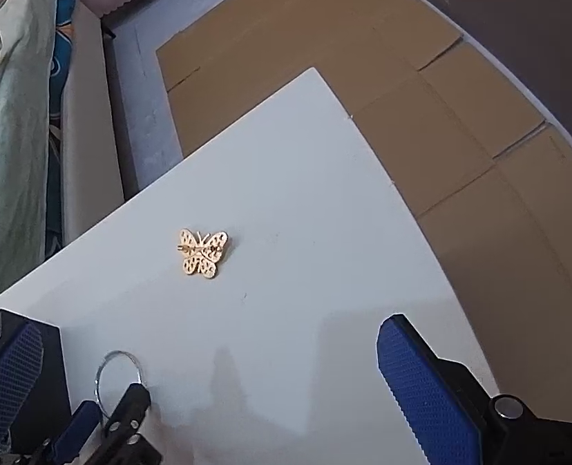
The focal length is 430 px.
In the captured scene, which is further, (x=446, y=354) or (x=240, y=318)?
(x=240, y=318)

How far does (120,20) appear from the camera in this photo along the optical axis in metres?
1.503

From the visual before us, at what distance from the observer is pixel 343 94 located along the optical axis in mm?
845

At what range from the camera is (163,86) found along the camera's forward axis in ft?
3.814

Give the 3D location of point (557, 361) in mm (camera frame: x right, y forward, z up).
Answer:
(394, 497, -185)

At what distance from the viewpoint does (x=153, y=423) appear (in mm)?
244

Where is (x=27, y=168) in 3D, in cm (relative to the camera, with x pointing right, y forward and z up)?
(-43.5, 62.1, 10.5)

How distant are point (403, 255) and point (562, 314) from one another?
0.475 metres

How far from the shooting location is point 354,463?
186 mm

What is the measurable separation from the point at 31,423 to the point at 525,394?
0.589 m

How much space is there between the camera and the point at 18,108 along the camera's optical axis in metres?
0.674

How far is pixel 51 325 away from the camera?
30.9 cm

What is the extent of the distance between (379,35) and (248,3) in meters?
0.479

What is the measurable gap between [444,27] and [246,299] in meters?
0.796

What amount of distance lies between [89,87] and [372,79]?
731 millimetres

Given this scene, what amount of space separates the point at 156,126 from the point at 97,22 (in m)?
0.638

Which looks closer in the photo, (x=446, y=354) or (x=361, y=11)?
(x=446, y=354)

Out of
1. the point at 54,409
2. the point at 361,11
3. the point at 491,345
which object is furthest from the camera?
the point at 361,11

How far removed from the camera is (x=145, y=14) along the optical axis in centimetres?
141.8

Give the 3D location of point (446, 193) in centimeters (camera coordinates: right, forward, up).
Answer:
(26.9, 67.1, 5.9)

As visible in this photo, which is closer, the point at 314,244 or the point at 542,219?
the point at 314,244

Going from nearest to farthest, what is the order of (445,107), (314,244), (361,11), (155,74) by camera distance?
1. (314,244)
2. (445,107)
3. (361,11)
4. (155,74)

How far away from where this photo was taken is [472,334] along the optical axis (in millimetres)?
183
